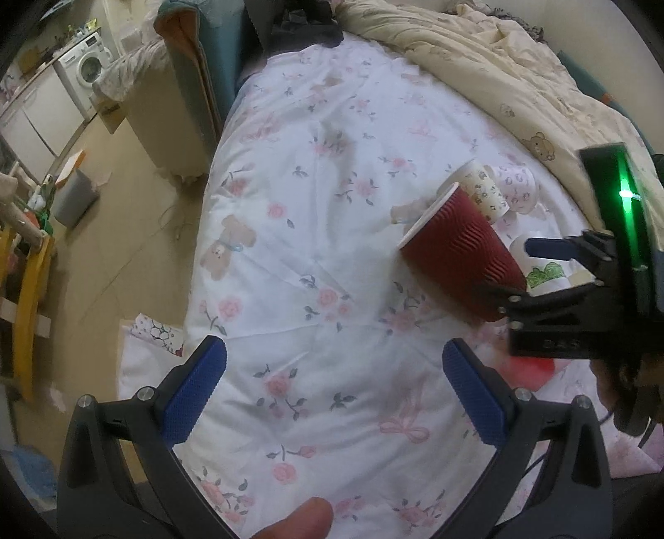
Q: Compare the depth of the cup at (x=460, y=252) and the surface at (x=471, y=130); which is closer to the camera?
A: the cup at (x=460, y=252)
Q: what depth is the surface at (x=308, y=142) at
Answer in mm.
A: 294 mm
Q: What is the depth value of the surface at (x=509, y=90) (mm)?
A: 322 mm
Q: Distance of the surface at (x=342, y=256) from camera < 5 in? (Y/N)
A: N
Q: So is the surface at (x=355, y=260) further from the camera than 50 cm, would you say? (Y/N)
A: N
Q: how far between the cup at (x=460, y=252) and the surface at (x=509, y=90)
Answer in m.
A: 0.437 m
